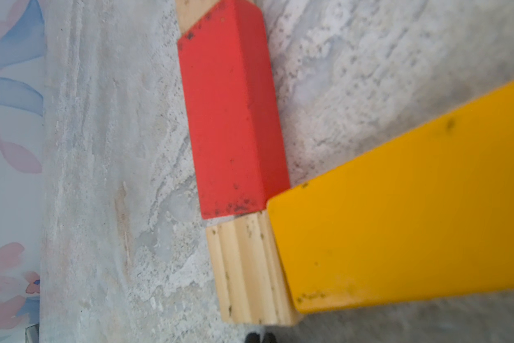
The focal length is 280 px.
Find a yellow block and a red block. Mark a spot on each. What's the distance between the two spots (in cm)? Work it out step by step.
Yellow block: at (501, 198), depth ≈ 4.4 cm
Red block: at (225, 58), depth ≈ 8.3 cm
Difference in the image plane ≈ 6.2 cm
Depth difference = 8.3 − 4.4 = 3.9 cm
Straight-line distance = √(difference in the image plane² + depth difference²) = √(6.2² + 3.9²) = 7.3 cm
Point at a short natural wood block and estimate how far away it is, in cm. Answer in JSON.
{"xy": [255, 299], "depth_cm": 8.1}
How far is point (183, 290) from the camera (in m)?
0.132
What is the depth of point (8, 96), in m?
0.307
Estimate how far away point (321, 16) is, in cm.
7.8
